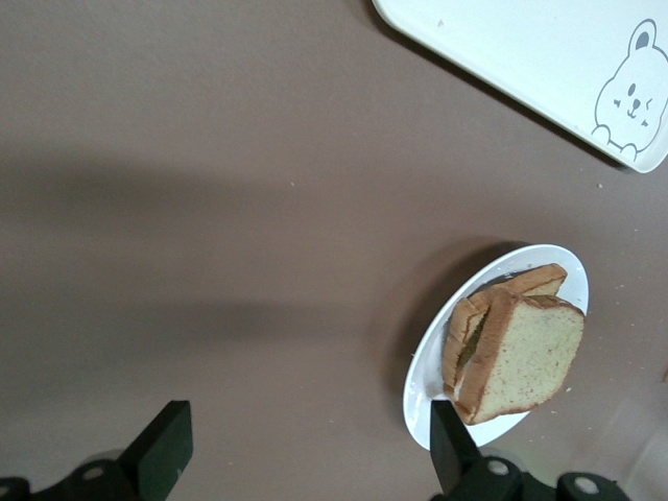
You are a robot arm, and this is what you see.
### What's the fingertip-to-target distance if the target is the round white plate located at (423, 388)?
21.9 cm

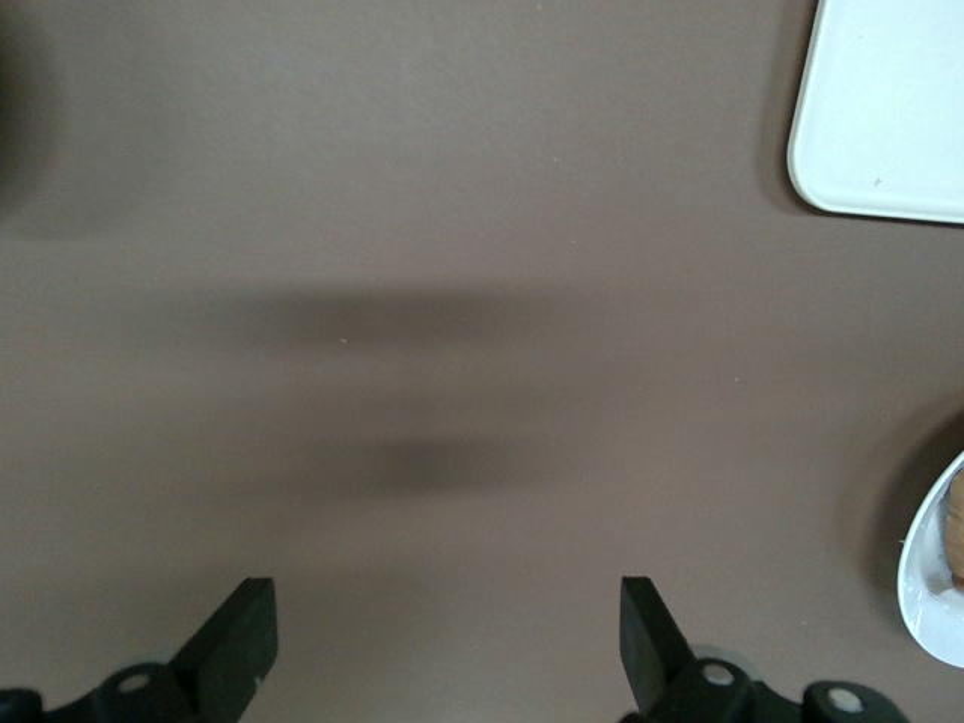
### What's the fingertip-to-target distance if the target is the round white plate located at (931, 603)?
43.0 cm

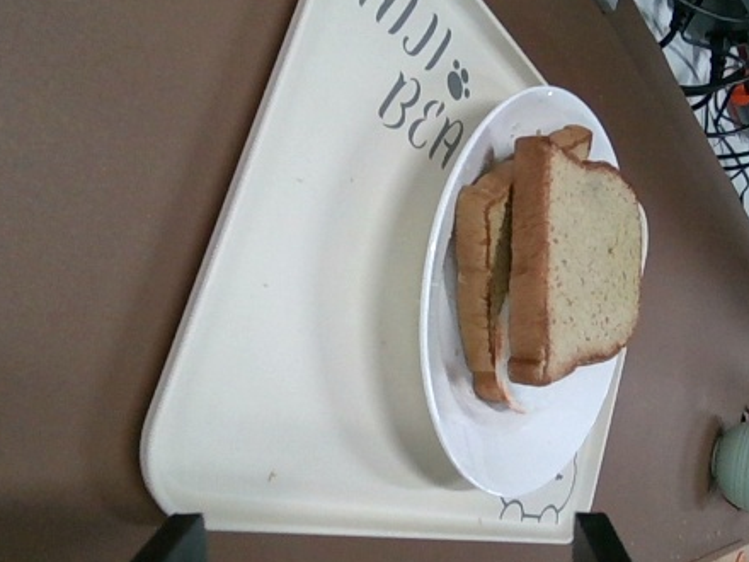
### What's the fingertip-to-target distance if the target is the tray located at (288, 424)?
11.4 cm

